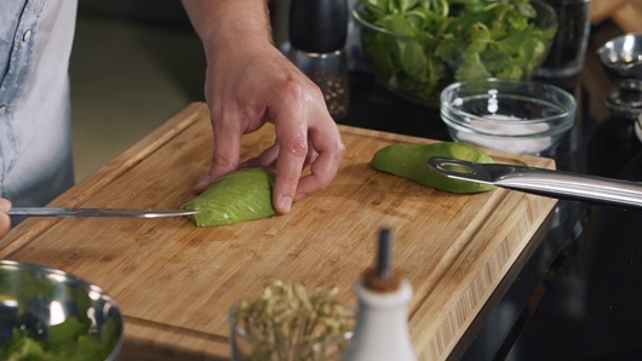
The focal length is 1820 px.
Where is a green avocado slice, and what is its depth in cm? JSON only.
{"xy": [420, 167], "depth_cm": 166.6}
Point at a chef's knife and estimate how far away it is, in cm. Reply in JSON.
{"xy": [97, 212], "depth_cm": 153.7}
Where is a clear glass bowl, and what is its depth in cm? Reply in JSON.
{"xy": [434, 68], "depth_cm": 186.2}
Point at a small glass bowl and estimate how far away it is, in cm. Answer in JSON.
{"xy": [508, 114], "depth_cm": 183.9}
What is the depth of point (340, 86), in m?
1.869
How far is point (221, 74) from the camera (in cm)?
168.0
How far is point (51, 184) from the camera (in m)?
1.847
